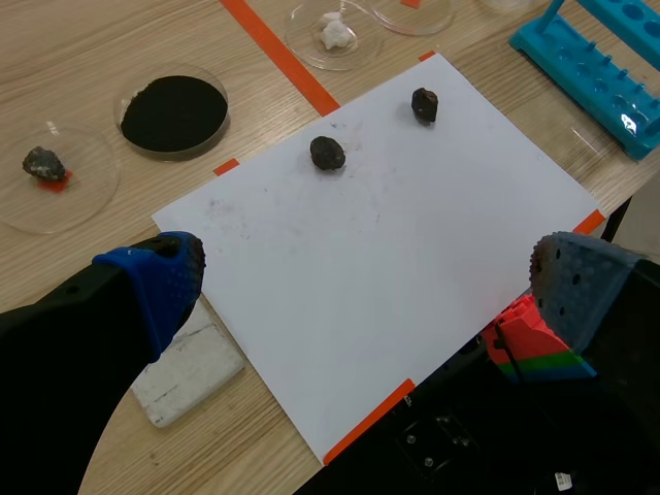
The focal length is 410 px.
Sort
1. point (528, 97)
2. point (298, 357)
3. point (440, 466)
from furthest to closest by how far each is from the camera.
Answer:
point (528, 97)
point (440, 466)
point (298, 357)

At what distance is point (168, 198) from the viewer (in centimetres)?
30.4

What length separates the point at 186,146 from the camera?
31.7 cm

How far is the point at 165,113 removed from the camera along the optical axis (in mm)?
328

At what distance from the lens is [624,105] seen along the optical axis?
0.359m

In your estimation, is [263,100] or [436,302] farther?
[263,100]

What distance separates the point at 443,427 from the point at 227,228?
23.5 centimetres

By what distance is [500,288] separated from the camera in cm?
30.1

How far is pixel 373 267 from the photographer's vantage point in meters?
0.297

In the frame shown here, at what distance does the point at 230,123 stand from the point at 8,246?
0.183 m

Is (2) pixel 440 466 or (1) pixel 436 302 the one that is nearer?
(1) pixel 436 302

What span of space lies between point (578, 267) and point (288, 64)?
335 mm

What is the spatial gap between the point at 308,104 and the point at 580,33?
30.1 cm

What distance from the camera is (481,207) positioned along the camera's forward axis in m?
0.325

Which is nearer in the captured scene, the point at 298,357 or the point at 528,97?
the point at 298,357

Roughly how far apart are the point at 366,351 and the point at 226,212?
14.3cm

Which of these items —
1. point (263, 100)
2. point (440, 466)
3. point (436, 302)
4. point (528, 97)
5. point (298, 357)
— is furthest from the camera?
point (528, 97)

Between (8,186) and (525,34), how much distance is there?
1.501 ft

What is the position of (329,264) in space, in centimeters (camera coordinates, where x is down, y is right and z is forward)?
(0.7, -0.3, 29.5)

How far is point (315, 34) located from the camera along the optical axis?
37.5 centimetres

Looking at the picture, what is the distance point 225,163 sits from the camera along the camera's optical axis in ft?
1.046

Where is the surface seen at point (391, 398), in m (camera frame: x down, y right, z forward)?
(0.094, 0.038, 0.265)

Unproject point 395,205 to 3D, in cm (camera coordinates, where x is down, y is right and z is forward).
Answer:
(-3.8, 4.8, 31.8)
